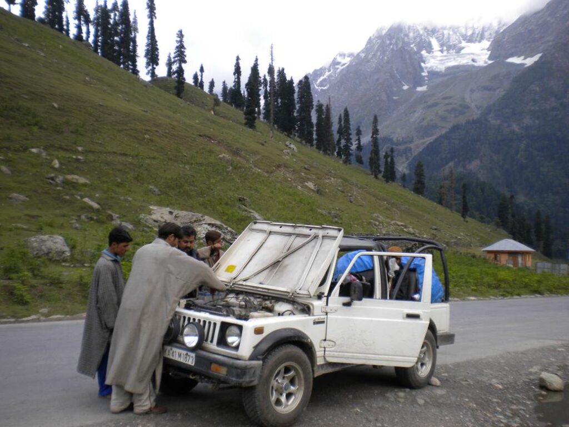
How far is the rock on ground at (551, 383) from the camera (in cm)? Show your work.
Edges: (538, 379), (564, 385)
Physical size ≈ 39.3 cm
Apparent size = √((564 − 538)² + (385 − 379)²) = 27 px
Focal length ≈ 470 px
Depth = focal length × physical size / apparent size = 470 × 39.3 / 27 = 684.1 cm
